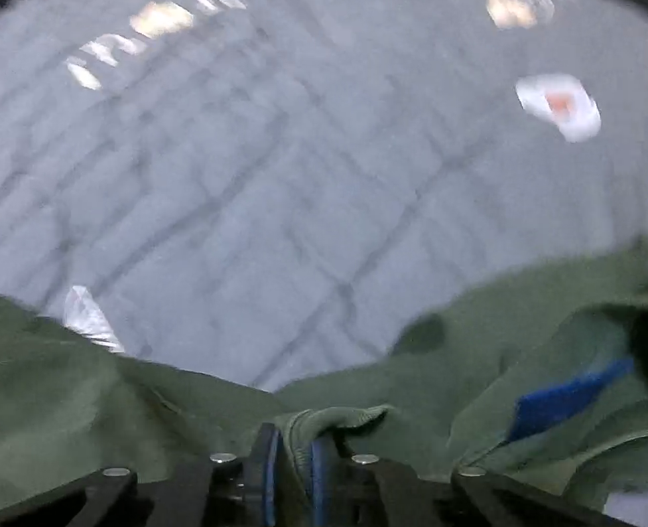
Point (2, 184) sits 32.4 cm from the camera.
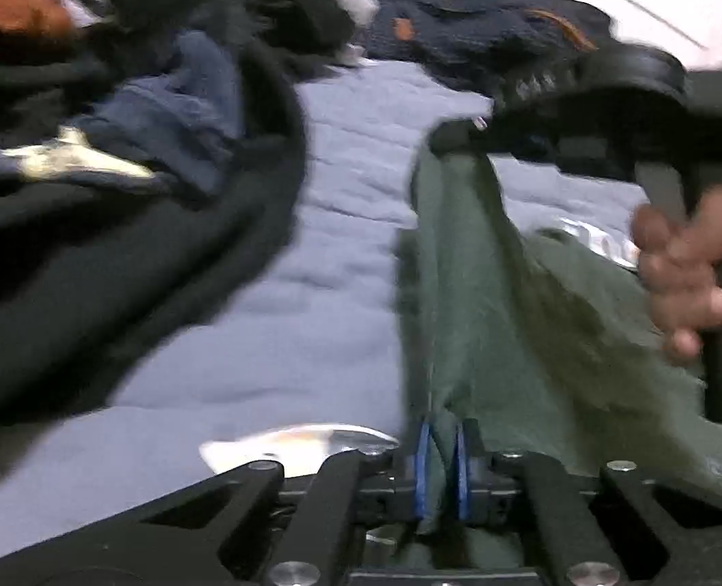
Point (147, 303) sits 20.7 cm from the camera.
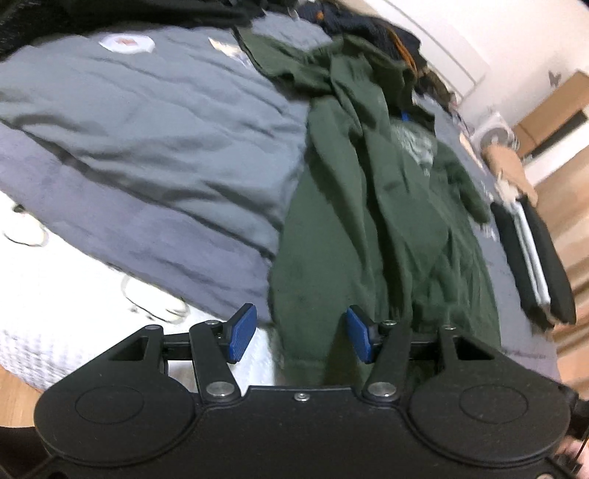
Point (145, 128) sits 17.4 cm from the camera.
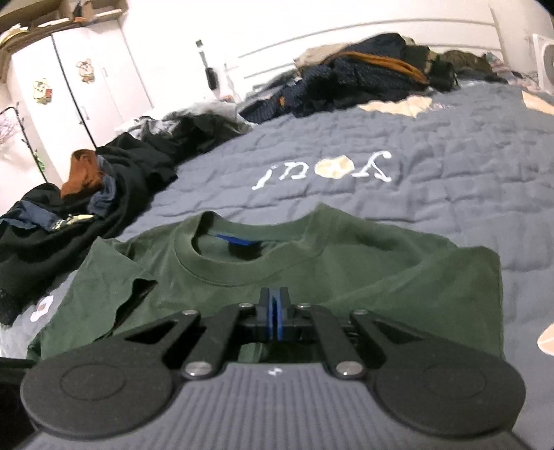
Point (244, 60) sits 148.2 cm from the camera.
